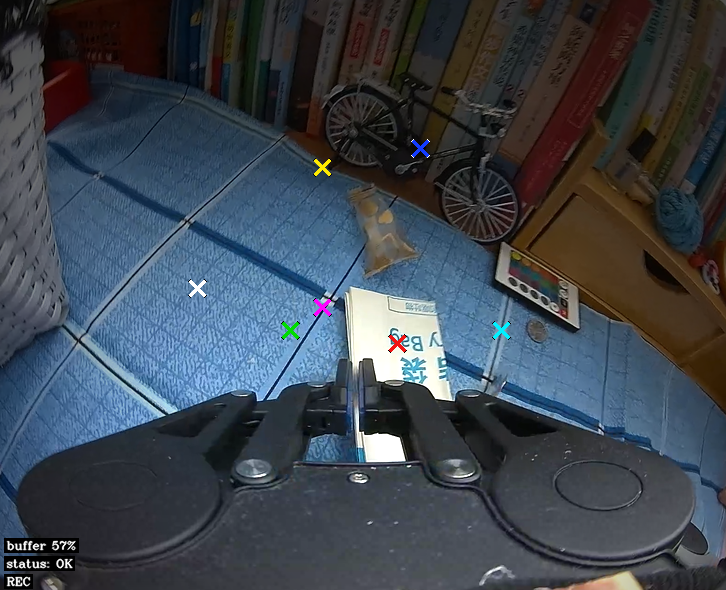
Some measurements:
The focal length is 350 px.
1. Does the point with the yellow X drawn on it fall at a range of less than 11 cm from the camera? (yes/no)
no
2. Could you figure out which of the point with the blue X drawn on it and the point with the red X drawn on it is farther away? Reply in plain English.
Comparing the point with the red X drawn on it and the point with the blue X drawn on it, the more distant object is the point with the blue X drawn on it.
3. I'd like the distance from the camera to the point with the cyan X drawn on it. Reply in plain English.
Looking through the camera, the point with the cyan X drawn on it is about 22.8 cm away.
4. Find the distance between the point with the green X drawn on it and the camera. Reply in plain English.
The z-distance from the camera to the point with the green X drawn on it is 19.2 cm.
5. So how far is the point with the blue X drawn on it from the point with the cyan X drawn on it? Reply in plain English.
The distance from the point with the blue X drawn on it to the point with the cyan X drawn on it is 15.1 cm.
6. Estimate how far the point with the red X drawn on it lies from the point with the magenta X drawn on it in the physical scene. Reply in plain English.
The point with the magenta X drawn on it and the point with the red X drawn on it sit about 4.9 cm from each other.
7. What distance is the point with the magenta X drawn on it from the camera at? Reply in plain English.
The estimated depth of the point with the magenta X drawn on it from the camera is 20.5 cm.
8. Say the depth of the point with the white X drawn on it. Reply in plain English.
The point with the white X drawn on it lies at roughly 19.1 cm from the camera.
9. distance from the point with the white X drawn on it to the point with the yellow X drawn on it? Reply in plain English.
Measured point to point, the point with the white X drawn on it and the point with the yellow X drawn on it are 14.5 cm apart.
